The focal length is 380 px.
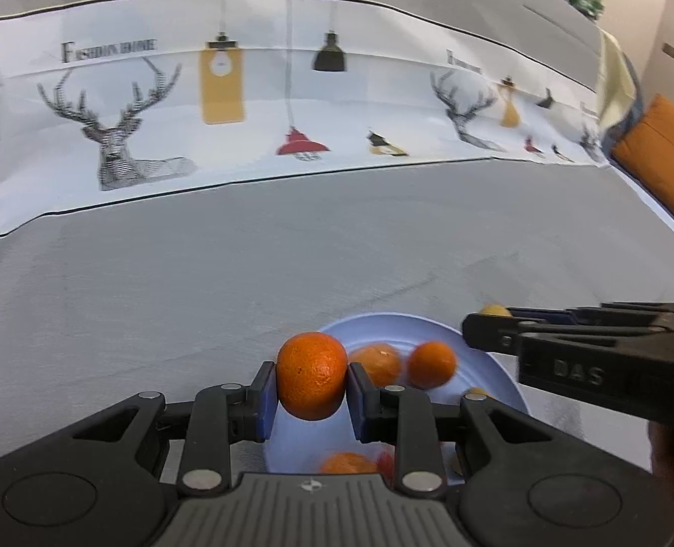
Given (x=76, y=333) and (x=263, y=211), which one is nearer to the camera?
(x=76, y=333)

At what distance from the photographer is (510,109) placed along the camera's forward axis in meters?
0.715

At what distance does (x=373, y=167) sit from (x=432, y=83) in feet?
0.801

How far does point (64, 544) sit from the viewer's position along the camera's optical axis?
0.033 meters

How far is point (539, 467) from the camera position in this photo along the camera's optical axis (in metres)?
0.059

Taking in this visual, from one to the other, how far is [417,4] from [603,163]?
0.848 metres

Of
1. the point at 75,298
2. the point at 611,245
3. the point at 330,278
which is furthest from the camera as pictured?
the point at 611,245

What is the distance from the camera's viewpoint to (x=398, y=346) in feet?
0.945

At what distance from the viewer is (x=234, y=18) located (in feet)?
1.333

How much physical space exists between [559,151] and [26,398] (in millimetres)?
1139

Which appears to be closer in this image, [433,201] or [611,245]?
[433,201]

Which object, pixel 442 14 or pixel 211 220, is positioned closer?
pixel 211 220

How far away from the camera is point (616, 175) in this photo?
91.1 centimetres

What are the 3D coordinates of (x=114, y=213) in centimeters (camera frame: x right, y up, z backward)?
(-23.0, 6.4, -33.7)

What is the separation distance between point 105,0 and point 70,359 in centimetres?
42.9

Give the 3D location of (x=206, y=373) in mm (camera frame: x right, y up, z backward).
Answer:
(-91, -71, -245)

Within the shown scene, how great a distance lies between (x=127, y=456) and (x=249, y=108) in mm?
503

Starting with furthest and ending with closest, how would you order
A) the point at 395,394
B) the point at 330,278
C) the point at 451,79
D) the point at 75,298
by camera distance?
1. the point at 451,79
2. the point at 330,278
3. the point at 75,298
4. the point at 395,394

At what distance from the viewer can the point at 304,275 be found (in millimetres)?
335

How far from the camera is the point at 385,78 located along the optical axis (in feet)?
1.823

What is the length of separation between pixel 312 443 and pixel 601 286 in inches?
17.87

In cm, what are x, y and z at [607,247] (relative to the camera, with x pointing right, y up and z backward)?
(46.9, 4.6, -52.4)

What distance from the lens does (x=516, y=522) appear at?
0.150 feet
